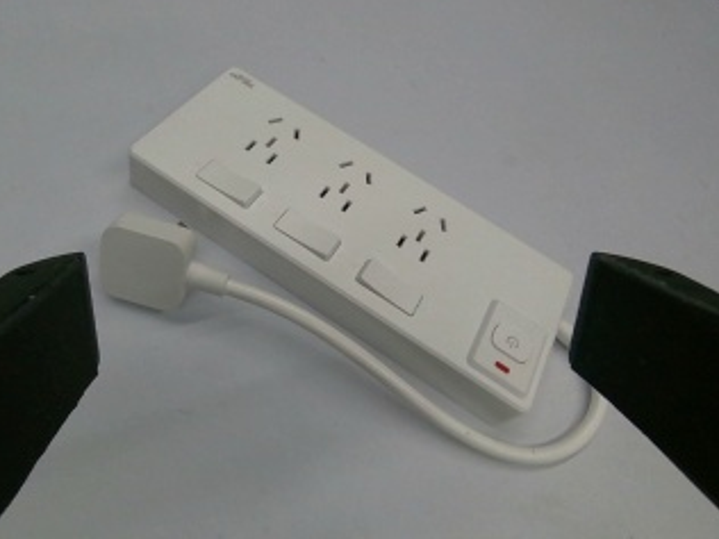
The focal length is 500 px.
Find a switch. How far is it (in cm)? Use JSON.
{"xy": [301, 230], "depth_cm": 22.7}
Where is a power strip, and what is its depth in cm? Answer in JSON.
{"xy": [415, 274], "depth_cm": 23.0}
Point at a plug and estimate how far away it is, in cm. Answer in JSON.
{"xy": [151, 271], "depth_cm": 20.5}
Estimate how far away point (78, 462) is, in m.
0.18
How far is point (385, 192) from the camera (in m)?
0.25
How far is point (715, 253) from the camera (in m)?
0.32
